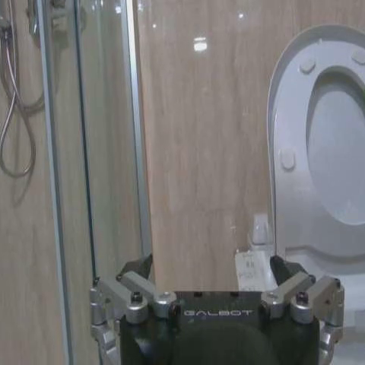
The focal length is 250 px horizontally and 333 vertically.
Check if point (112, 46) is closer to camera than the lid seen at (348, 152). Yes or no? No.
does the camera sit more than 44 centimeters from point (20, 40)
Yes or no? Yes.
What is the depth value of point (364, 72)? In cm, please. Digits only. 58.9
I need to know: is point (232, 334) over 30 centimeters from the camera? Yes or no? No.
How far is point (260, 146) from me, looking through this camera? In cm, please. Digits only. 90.9
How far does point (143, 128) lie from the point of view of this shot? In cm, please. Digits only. 96.8
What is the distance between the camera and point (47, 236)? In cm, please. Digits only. 101.5
